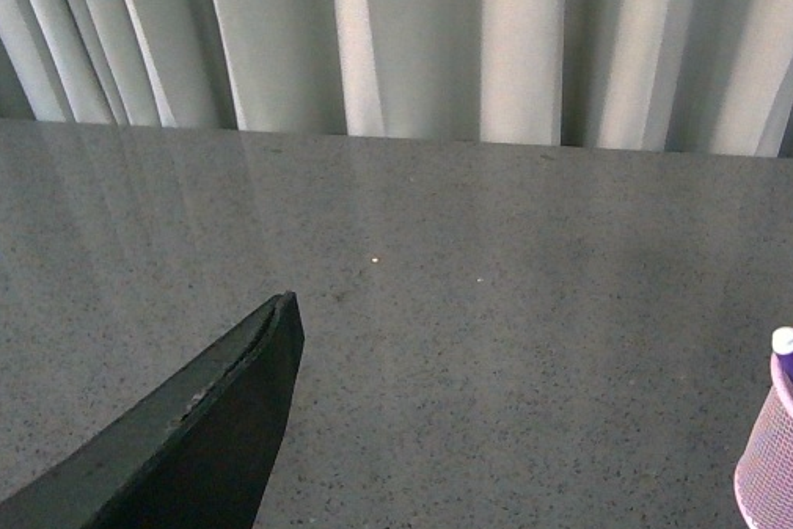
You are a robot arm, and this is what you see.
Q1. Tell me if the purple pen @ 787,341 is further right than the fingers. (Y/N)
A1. Y

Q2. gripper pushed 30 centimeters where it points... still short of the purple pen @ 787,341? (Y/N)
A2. N

